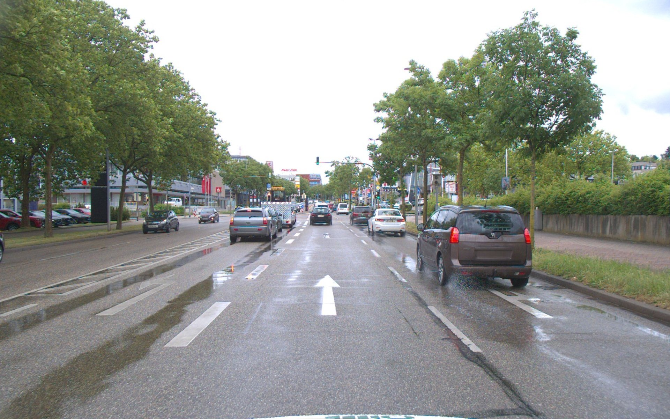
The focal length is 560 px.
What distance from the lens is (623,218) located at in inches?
873

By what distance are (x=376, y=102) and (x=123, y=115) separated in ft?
51.6

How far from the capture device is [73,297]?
32.4 feet

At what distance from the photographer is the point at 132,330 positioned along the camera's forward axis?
720 centimetres

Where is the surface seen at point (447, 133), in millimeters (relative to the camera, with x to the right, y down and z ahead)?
(4467, -2904, 23518)

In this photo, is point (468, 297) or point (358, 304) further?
point (468, 297)

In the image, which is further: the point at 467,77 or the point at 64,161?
the point at 64,161

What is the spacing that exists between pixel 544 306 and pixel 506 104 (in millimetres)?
7890

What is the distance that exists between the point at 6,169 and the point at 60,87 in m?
19.7

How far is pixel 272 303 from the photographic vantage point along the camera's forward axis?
9.23 metres

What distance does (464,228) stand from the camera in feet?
35.9

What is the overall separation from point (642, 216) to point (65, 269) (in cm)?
1935

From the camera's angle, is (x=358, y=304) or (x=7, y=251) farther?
(x=7, y=251)

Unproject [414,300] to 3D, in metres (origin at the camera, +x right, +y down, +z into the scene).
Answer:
(1.24, 1.52, 9.51)

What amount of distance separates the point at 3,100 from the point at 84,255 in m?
5.66

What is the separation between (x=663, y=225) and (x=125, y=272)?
17419mm

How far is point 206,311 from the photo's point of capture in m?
8.37

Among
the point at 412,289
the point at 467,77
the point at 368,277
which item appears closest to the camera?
the point at 412,289

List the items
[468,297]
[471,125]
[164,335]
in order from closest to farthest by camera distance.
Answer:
1. [164,335]
2. [468,297]
3. [471,125]

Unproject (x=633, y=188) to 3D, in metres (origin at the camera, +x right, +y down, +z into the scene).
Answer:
(10.91, -0.61, 20.98)

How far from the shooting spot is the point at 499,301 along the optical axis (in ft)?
33.3

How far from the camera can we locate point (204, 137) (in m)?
41.1

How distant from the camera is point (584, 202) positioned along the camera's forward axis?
2535 cm
